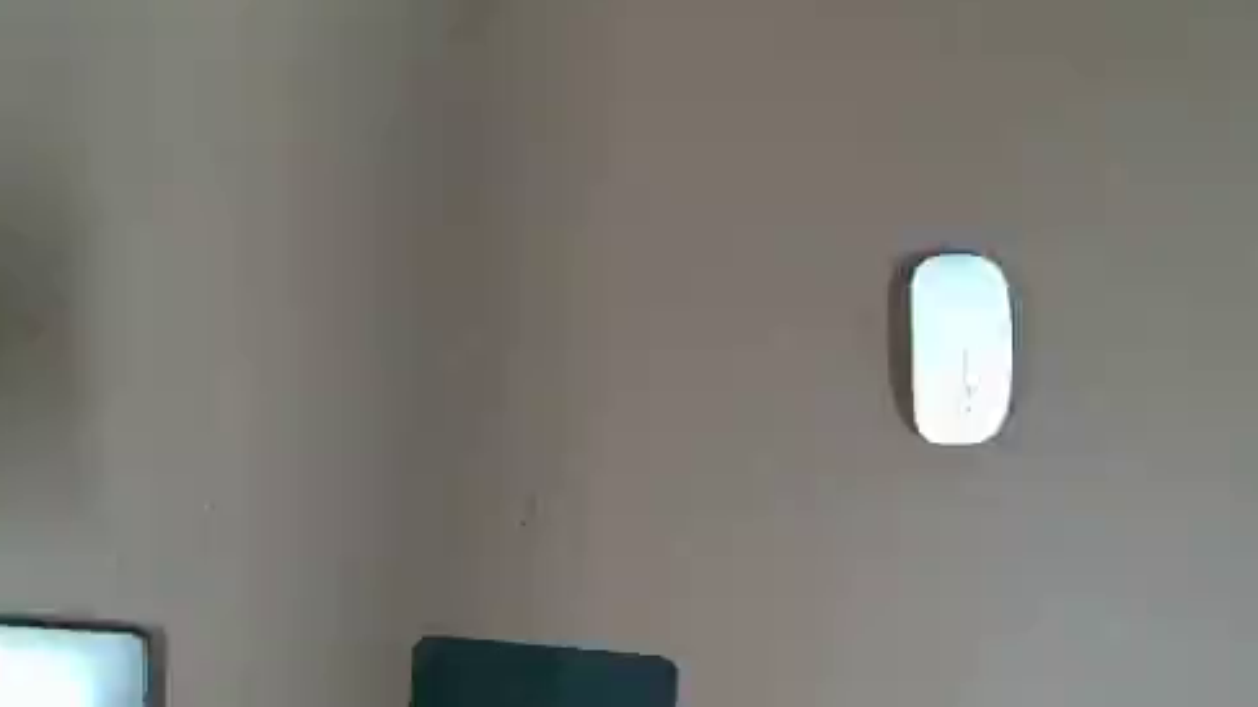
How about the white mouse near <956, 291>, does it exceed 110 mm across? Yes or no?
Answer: no
